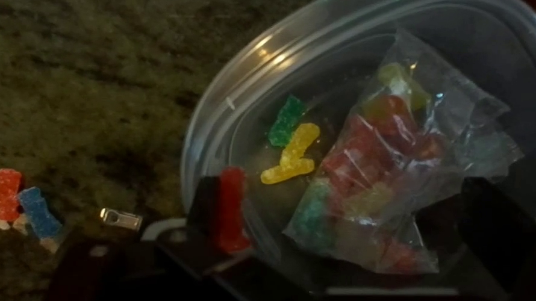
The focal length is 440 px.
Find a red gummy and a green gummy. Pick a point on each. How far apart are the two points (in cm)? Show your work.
Red gummy: pixel (6, 197), depth ≈ 23.6 cm
Green gummy: pixel (287, 120), depth ≈ 23.4 cm
Gap across the image ≈ 15.6 cm
Depth gap = 23.6 - 23.4 = 0.2 cm
Total distance = sqrt(gap across the image^2 + depth gap^2) = sqrt(15.6^2 + 0.2^2) = 15.6 cm
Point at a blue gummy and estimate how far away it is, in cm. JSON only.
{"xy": [40, 212], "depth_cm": 24.0}
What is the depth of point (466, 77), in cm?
20.1
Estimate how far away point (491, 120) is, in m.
0.201
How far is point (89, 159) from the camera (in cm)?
24.2
